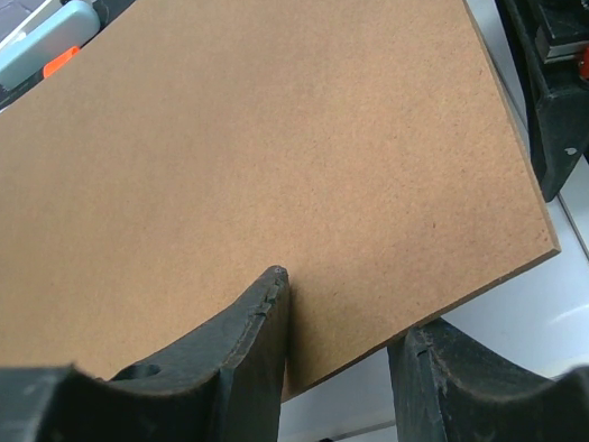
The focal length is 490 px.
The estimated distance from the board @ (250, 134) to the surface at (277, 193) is 37 millimeters.
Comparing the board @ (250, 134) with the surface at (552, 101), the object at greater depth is the board @ (250, 134).
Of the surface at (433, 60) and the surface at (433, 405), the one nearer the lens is the surface at (433, 405).
